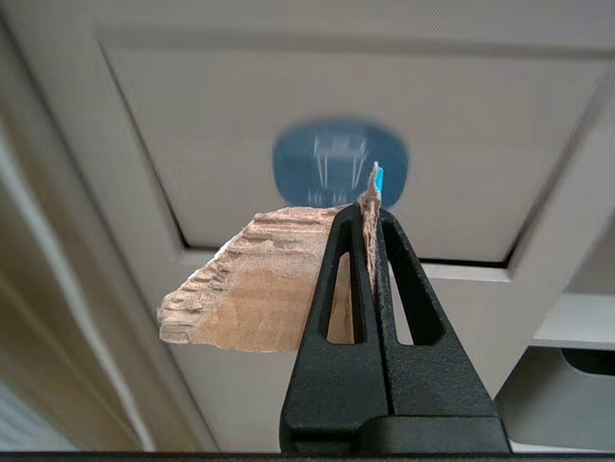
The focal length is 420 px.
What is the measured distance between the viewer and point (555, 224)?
0.309m

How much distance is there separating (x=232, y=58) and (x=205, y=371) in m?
0.391

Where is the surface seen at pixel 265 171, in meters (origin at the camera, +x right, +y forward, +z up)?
(-0.030, 0.301, 0.042)

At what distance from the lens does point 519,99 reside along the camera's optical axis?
9.54 inches

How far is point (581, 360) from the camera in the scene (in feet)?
1.783

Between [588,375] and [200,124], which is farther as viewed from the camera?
[588,375]

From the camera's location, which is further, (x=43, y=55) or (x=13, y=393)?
(x=13, y=393)

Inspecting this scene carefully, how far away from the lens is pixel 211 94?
0.257 meters

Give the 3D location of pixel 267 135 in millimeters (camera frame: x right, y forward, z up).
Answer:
(-26, 277, 63)

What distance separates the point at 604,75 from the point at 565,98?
2.2 centimetres

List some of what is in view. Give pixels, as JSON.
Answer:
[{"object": "torn brown cardboard scrap", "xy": [245, 291]}]

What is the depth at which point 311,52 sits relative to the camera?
9.16 inches

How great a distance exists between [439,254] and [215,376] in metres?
0.324

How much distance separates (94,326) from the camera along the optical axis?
37.0 cm

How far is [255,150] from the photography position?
0.287 metres

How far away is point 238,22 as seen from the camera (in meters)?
0.224

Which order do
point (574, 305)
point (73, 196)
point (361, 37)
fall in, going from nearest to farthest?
1. point (361, 37)
2. point (73, 196)
3. point (574, 305)

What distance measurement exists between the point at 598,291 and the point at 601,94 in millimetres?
355
